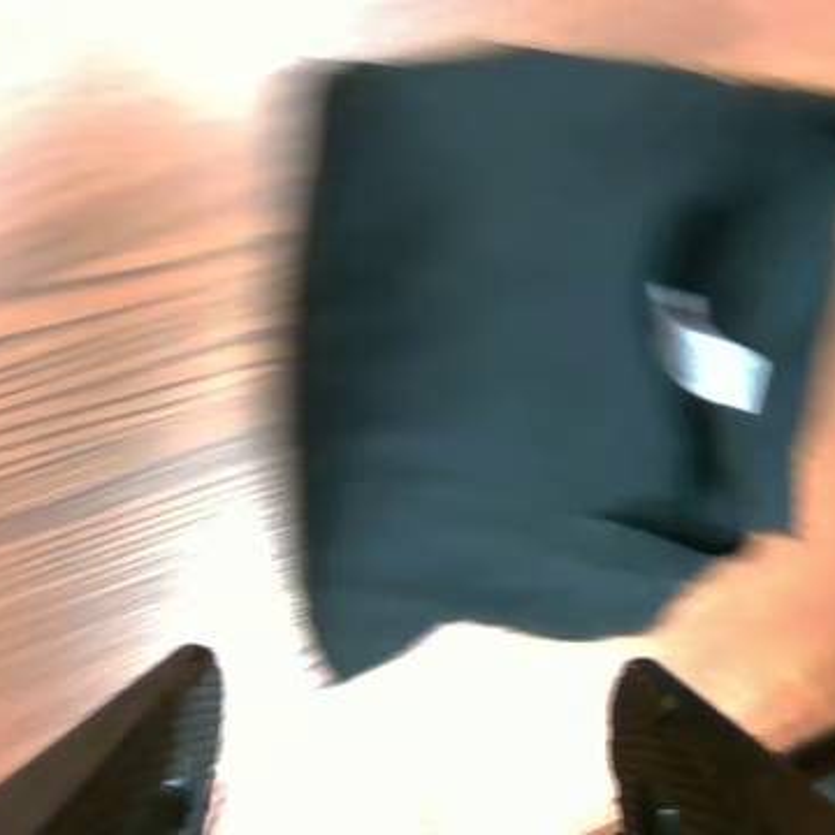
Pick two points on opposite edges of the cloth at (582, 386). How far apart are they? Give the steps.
Real span ≈ 21.0 cm
Opposite edges: (551, 636), (623, 63)
Span in pixels = sqrt((623 - 551)^2 + (636 - 63)^2) = 578 px
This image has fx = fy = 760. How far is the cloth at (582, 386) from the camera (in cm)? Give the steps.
Depth = focal length * real span / span in pixels = 760 * 21.0 / 578 = 27.6 cm
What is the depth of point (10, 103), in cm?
22.0
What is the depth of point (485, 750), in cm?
36.3
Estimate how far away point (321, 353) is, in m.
0.255
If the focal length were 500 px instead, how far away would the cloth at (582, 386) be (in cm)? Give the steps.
Depth = focal length * real span / span in pixels = 500 * 21.0 / 578 = 18.2 cm
